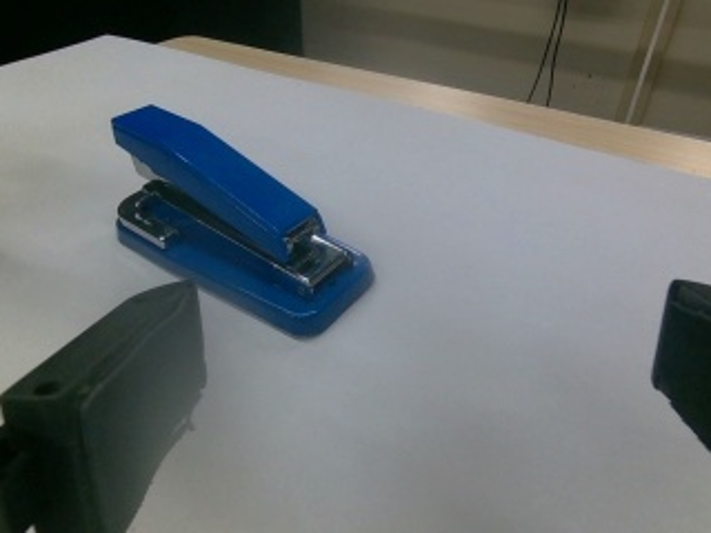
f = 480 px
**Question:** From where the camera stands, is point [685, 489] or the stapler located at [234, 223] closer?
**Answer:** point [685, 489]

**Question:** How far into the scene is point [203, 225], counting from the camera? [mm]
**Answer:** 219 millimeters

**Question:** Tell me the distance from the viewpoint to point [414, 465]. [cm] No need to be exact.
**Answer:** 15 centimeters

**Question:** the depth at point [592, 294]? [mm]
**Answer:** 203 millimeters

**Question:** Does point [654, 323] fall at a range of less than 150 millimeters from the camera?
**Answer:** no

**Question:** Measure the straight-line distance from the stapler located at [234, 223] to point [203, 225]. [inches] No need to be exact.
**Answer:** 1 inch

